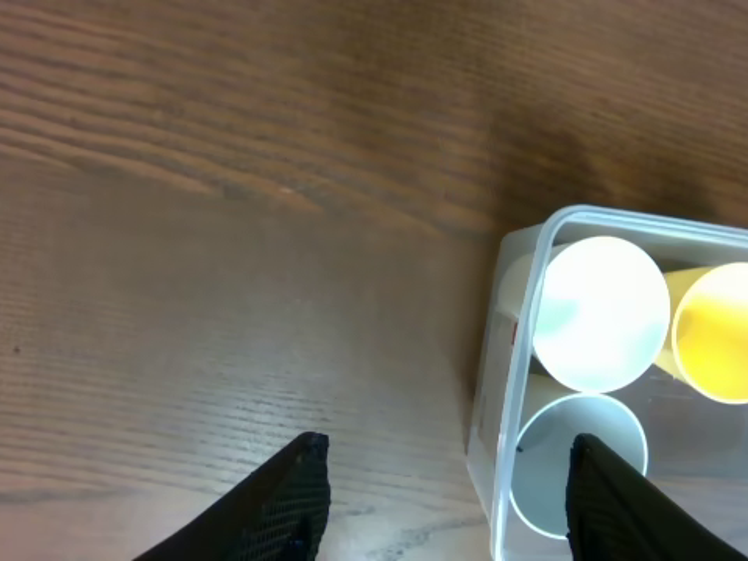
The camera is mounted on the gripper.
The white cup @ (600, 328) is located 19 centimetres from the end effector's fingertips.
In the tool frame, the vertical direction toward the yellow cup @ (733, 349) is down.
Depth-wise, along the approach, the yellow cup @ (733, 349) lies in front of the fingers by 18 centimetres.
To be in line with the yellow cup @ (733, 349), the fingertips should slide 17 centimetres to the right.
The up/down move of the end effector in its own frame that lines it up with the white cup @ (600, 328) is 6 centimetres down.
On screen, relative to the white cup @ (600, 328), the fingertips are lower.
